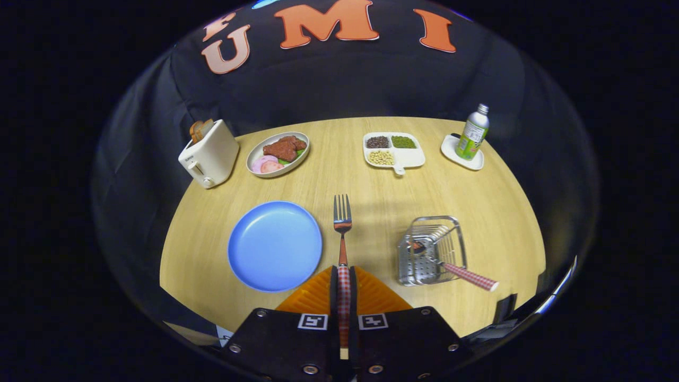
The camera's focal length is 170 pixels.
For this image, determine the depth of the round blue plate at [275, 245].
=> about 0.308 meters
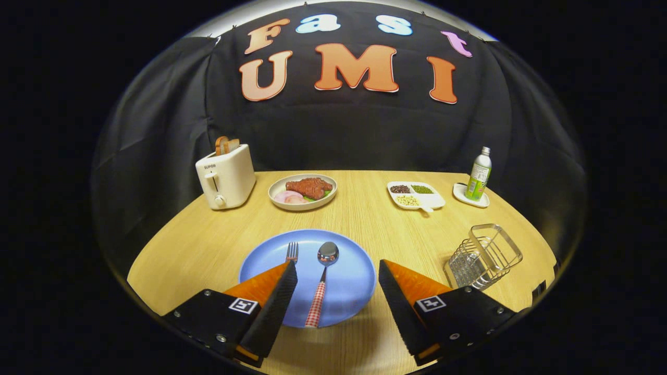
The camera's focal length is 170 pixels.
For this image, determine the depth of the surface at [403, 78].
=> about 0.528 meters
